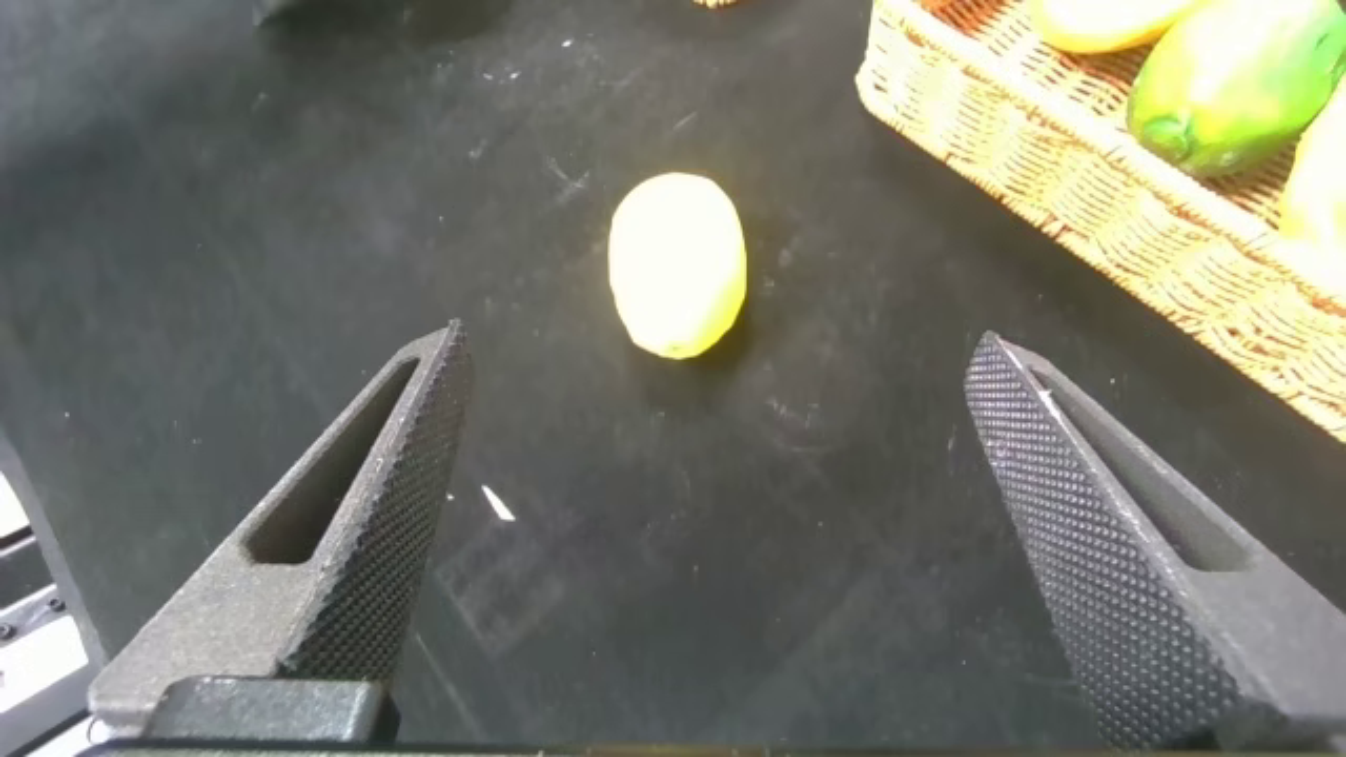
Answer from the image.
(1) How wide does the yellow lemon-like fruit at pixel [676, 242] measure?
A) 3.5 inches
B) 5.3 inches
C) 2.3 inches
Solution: C) 2.3 inches
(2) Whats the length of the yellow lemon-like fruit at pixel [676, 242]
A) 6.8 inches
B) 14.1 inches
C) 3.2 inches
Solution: C) 3.2 inches
